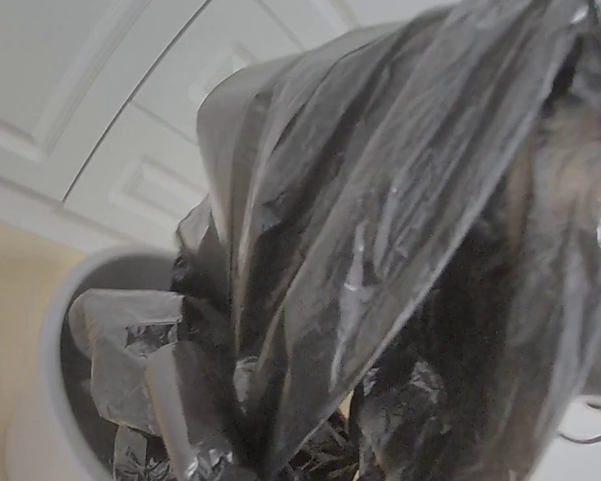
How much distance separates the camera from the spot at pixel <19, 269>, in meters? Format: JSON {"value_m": 0.368}
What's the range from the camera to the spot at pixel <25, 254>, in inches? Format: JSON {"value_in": 15.3}
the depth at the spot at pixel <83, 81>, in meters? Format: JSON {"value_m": 0.321}
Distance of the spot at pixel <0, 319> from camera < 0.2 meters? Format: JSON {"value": false}
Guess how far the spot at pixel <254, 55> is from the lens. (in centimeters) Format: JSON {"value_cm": 38.4}
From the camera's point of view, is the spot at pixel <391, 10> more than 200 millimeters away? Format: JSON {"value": true}
